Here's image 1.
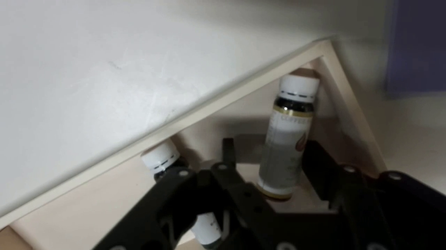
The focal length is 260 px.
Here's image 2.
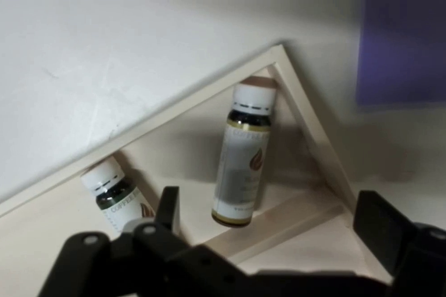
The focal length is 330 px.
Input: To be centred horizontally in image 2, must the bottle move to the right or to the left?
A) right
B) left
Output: A
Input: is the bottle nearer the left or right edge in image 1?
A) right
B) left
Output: A
